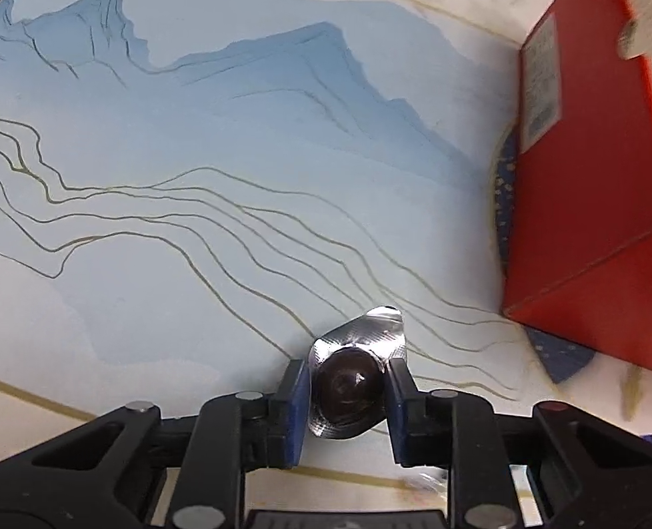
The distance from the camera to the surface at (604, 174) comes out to 175 mm.
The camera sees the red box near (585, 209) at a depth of 183 mm.
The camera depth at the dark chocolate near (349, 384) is 161 mm.
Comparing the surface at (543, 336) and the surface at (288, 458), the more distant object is the surface at (543, 336).
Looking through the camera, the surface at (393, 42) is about 280 mm away.
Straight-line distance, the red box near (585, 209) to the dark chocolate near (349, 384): 118 mm.
